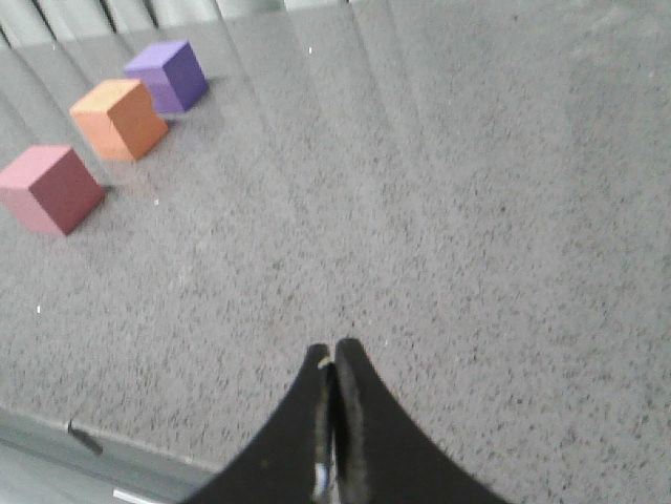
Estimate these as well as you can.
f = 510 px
Q1. Can you tell how far point (421, 206) is from the camera? A rough figure will do.
A1. ~15in.

Q2. Which lies at a shorter distance from the camera: point (406, 302) or point (320, 209)?
A2. Point (406, 302).

Q3. please estimate depth for point (437, 99)
A rough figure will do.
A3. ~19in.

Q4. Is point (521, 206) located more distant from the camera compared to point (653, 339)? (Y/N)
A4. Y.

Q5. Estimate how far from the lens point (79, 413) is. A rough figure will do.
A5. ~13in.

